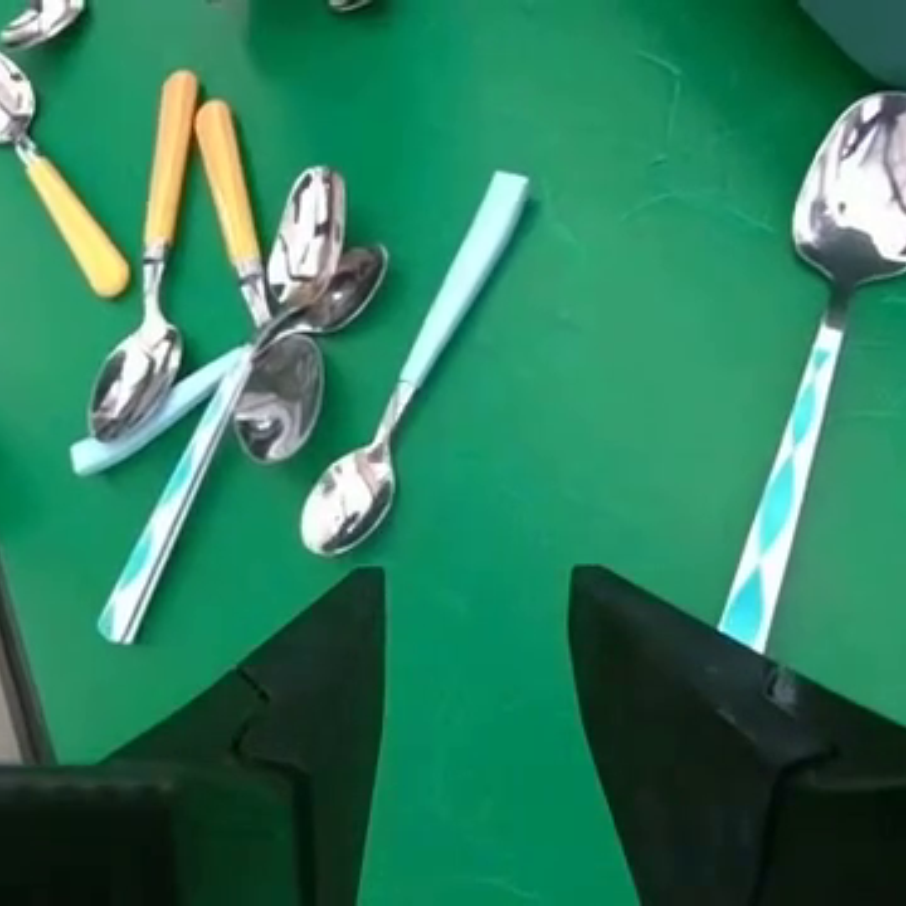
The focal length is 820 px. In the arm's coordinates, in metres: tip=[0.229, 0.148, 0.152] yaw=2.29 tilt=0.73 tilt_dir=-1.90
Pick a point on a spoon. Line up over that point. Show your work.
Spoon: pixel (351, 499)
Spot straight below the gripper: (642, 637)
Gap right in the image ≈ -0.095 m
Gap up in the image ≈ 0.049 m
Image right, in the arm's axes = (cos(yaw), sin(yaw)) = (cos(2.29), sin(2.29)) = (-0.659, 0.752)
Image up, in the arm's axes = (-sin(yaw), cos(yaw)) = (-0.752, -0.659)
Move = gap right × image right + gap up × image up = -0.095 × (-0.659, 0.752) + 0.049 × (-0.752, -0.659) = (0.026, -0.104) m
New position = tip + move = (0.229, 0.148) + (0.026, -0.104) = (0.255, 0.044) m
Distance to move = √(0.026² + (-0.104)²) = 0.107 m
Lined up before the move (within 0.02 m)? 0.107 ≥ 0.02, so no
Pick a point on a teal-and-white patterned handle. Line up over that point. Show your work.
Teal-and-white patterned handle: pixel (154, 544)
Spot straight below the gripper: (642, 637)
Gap right in the image ≈ -0.178 m
Gap up in the image ≈ 0.036 m
Image right, in the arm's axes = (cos(yaw), sin(yaw)) = (cos(2.29), sin(2.29)) = (-0.659, 0.752)
Image up, in the arm's axes = (-sin(yaw), cos(yaw)) = (-0.752, -0.659)
Move = gap right × image right + gap up × image up = -0.178 × (-0.659, 0.752) + 0.036 × (-0.752, -0.659) = (0.090, -0.158) m
New position = tip + move = (0.229, 0.148) + (0.090, -0.158) = (0.319, -0.010) m
Distance to move = √(0.090² + (-0.158)²) = 0.182 m
Lined up before the move (within 0.02 m)? 0.182 ≥ 0.02, so no
